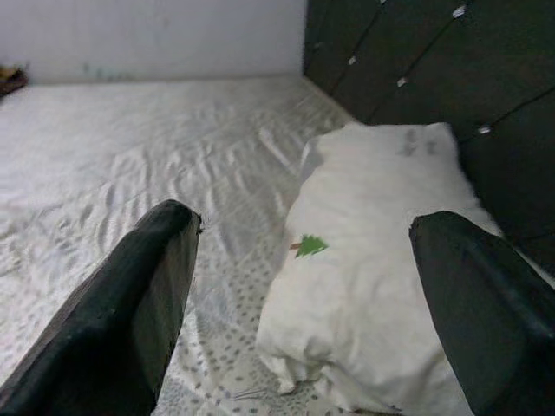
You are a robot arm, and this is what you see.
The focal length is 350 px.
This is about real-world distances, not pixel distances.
[INFO] straight-line distance the point at 487,29 to the point at 159,156: 30 inches.
[INFO] the point at 487,29 distance to camera: 26 inches.
[INFO] the point at 225,192 depth estimate: 30 inches.
[INFO] the point at 374,399 range from camera: 15 inches.
[INFO] how much farther the point at 238,109 is than the point at 135,232: 43 inches.
[INFO] the point at 217,108 z distance from camera: 46 inches.
[INFO] the point at 159,156 observed depth: 35 inches.
